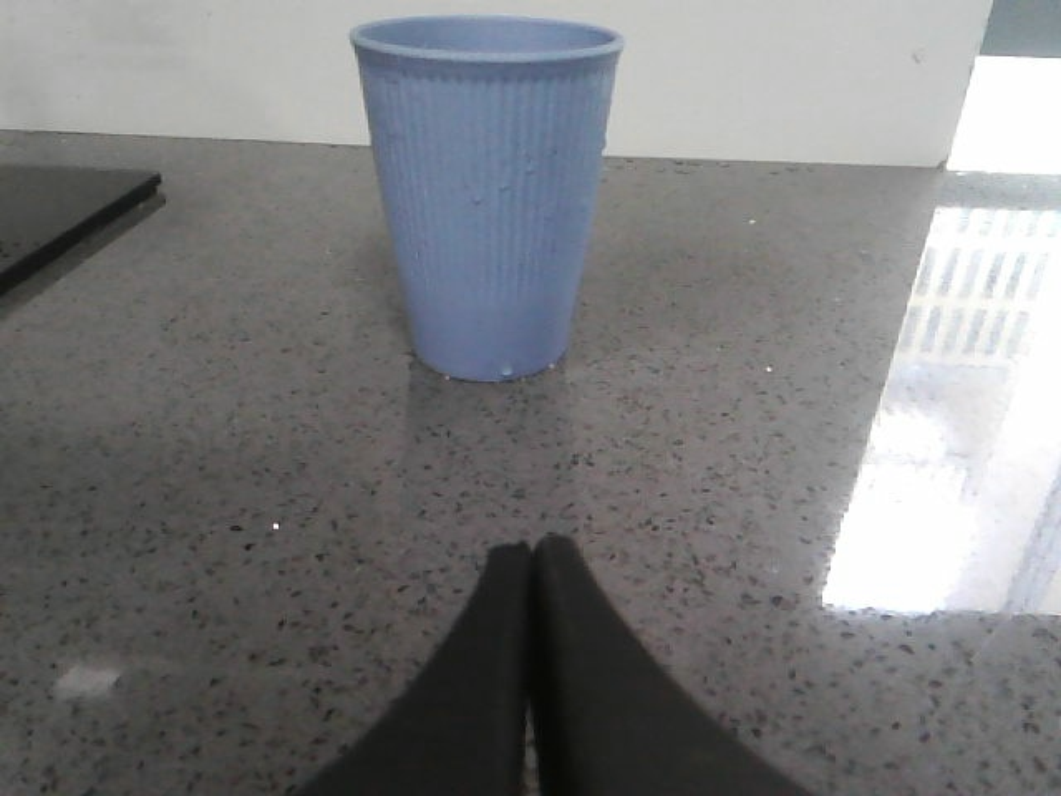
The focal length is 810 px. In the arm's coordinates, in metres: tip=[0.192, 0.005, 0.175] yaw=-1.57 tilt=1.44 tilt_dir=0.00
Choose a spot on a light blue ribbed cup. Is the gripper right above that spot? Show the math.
Light blue ribbed cup: at (489, 191)
Spot straight below the gripper: below the image
Gap right in the image ≈ -0.011 m
Gap up in the image ≈ 0.145 m
Image right, in the arm's axes = (cos(yaw), sin(yaw)) = (cos(-1.57), sin(-1.57)) = (0.001, -1.000)
Image up, in the arm's axes = (-sin(yaw), cos(yaw)) = (1.000, 0.001)
Move = gap right · image right + gap up · image up = -0.011 · (0.001, -1.000) + 0.145 · (1.000, 0.001) = (0.145, 0.011) m
Goal = tip + move = (0.192, 0.005) + (0.145, 0.011) = (0.337, 0.016) m
Length of the move = √(0.145² + 0.011²) = 0.145 m
Lined up (within 0.02 m)? 0.145 ≥ 0.02, so no
